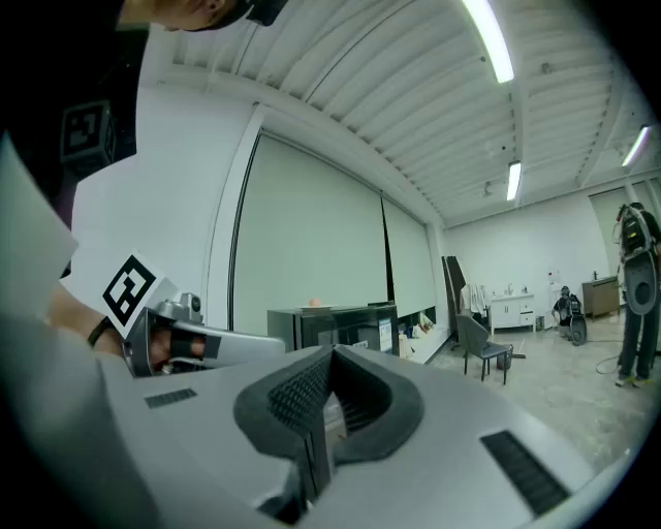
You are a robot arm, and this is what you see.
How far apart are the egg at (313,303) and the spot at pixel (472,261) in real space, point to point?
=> 439 cm.
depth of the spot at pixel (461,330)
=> 133 cm.
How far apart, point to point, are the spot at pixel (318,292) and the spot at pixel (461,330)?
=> 156 cm.
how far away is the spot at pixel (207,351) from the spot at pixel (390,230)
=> 238 cm.
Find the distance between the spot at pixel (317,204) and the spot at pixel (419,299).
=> 221 cm.
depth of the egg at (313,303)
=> 53 cm.
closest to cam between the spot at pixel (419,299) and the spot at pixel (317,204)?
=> The spot at pixel (317,204).
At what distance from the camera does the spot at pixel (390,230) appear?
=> 220 cm.
